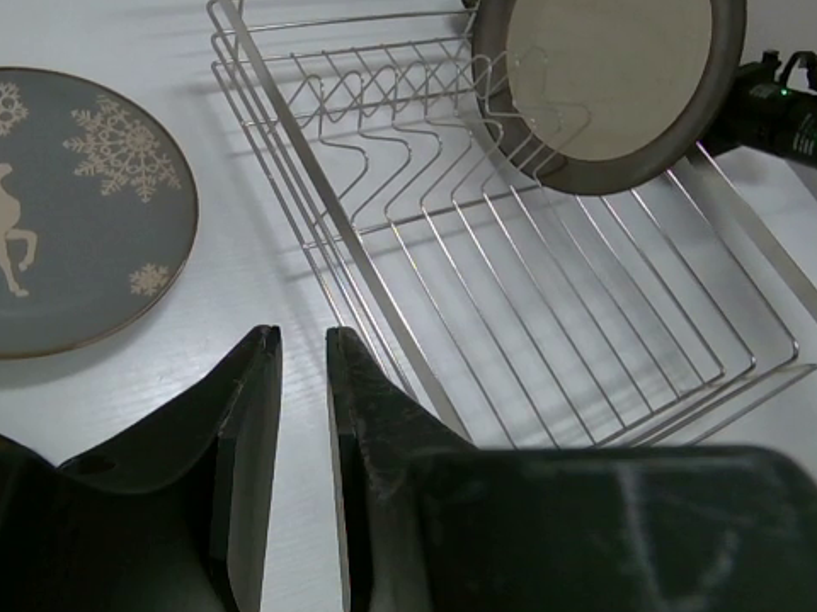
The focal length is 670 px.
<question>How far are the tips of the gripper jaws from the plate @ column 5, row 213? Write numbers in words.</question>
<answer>thirty-two centimetres</answer>
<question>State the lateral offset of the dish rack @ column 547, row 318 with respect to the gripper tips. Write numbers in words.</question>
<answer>seventeen centimetres to the right</answer>
